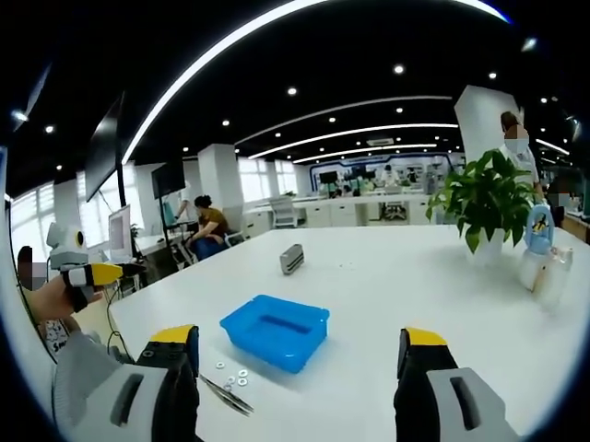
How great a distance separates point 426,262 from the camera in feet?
1.672

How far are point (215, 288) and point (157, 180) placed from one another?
179.6 centimetres

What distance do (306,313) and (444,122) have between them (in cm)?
545.8

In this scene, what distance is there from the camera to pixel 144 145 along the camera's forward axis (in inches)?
106.76

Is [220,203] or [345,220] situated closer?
[345,220]

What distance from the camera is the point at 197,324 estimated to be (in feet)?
1.234

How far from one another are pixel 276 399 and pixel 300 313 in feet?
0.554

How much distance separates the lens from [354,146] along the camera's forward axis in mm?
5212

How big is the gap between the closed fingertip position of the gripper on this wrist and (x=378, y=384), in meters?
0.188

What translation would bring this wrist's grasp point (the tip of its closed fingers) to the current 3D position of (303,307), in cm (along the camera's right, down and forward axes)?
(0.7, 6.8, 20.9)

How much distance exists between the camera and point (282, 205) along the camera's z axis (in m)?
3.156

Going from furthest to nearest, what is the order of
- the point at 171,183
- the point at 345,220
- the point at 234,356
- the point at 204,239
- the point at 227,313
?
the point at 345,220
the point at 204,239
the point at 171,183
the point at 227,313
the point at 234,356

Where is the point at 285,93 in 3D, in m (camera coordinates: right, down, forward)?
(-0.204, -2.314, 2.551)

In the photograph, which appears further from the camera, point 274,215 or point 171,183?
point 274,215

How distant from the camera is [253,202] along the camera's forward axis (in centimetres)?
549.7

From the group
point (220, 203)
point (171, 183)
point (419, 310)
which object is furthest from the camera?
point (220, 203)

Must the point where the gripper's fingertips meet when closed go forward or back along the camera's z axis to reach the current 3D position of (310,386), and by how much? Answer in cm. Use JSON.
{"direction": "forward", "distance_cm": 8.6}

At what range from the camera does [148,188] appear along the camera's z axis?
11.052 ft

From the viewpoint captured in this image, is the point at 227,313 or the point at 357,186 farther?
the point at 357,186

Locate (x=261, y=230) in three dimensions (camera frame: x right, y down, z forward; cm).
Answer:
(-67.2, -8.4, 354.1)

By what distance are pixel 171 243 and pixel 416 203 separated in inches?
122.34

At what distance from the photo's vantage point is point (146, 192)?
130.27 inches

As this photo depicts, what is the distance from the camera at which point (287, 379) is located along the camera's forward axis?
0.747ft

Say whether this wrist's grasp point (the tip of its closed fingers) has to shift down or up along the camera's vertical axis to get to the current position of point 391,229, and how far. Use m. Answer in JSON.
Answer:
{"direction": "up", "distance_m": 0.091}

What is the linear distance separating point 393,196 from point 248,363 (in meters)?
2.939

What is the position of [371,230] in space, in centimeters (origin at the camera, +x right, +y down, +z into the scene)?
(39.3, -2.4, 98.0)

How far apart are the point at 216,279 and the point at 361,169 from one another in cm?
545.8
